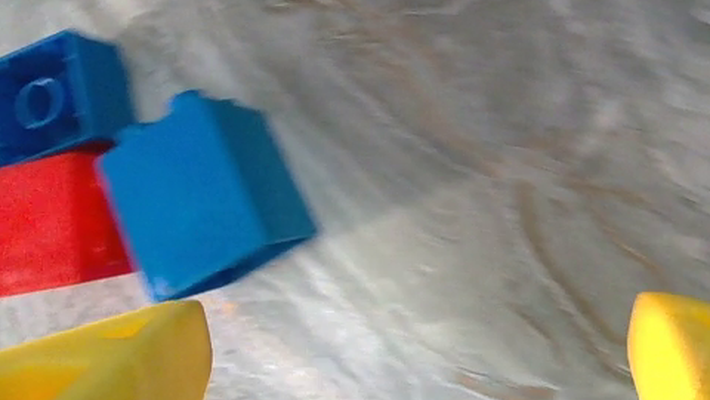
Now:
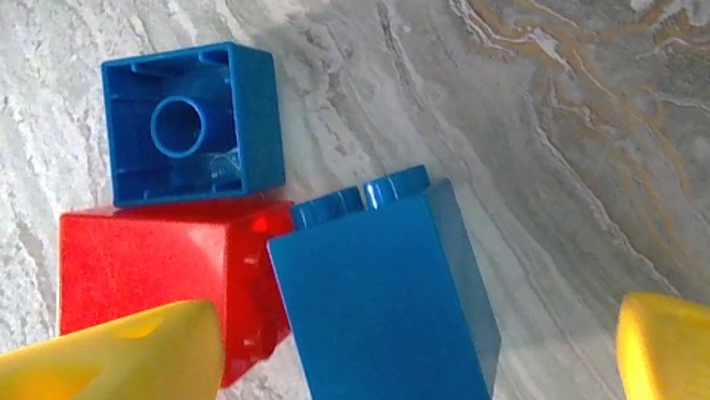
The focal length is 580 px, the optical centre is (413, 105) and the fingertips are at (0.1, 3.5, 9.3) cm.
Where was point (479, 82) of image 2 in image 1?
[277, 33]
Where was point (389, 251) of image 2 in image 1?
[183, 143]
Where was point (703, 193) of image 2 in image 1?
[450, 77]
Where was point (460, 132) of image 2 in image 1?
[268, 74]
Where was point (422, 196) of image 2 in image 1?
[201, 97]
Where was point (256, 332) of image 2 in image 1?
[103, 240]
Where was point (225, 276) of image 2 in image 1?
[74, 198]
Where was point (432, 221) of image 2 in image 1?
[214, 117]
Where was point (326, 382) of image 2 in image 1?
[149, 251]
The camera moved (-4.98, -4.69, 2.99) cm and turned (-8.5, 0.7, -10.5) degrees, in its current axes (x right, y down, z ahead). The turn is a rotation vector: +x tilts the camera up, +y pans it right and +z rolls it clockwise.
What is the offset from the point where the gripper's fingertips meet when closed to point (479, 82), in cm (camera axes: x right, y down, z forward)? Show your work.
Same point in image 1: (277, 33)
Lens distortion: small
Without the rotation = (277, 33) rotated by (8.5, -0.7, 10.5) degrees = (289, -82)
Disparity in x = 289 - 479 = -190 px
Pixels from centre = 289 - 413 = -124 px
Depth = (focal length * move right - pixels from centre * move ahead) / disparity = (580 * (-4.98) - (-124) * 2.99) / (-190) = (-2888.4 - (-370.76)) / (-190) = -2517.64 / (-190) = 13.3 cm
Right of the camera = (x - centre x) * depth / focal length = (479 - 413) * 13.3 / 580 = 1.5 cm
Down from the camera = (y - centre y) * depth / focal length = (82 - 105) * 13.3 / 580 = -0.5 cm
From the fingertips = (right, down, depth) - fingertips = (1.5, -0.5, 13.3) - (0.1, 3.5, 9.3) = (1.4, -4.0, 4.0) cm
Between the fingers? no
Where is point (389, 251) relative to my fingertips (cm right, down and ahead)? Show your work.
Same point in image 1: (183, 143)
Lens distortion: small
Without the rotation = (183, 143) rotated by (8.5, -0.7, 10.5) degrees = (178, 13)
Disparity in y = 13 - 251 = -238 px
Pixels from centre = 13 - 105 = -92 px
Depth = (focal length * move down - pixels from centre * move ahead) / disparity = (580 * (-4.69) - (-92) * 2.99) / (-238) = (-2720.2 - (-275.08)) / (-238) = -2445.12 / (-238) = 10.3 cm
Right of the camera = (x - centre x) * depth / focal length = (389 - 413) * 10.3 / 580 = -0.4 cm
Down from the camera = (y - centre y) * depth / focal length = (251 - 105) * 10.3 / 580 = 2.6 cm
From the fingertips = (right, down, depth) - fingertips = (-0.4, 2.6, 10.3) - (0.1, 3.5, 9.3) = (-0.5, -0.9, 1.0) cm
Between the fingers? maybe
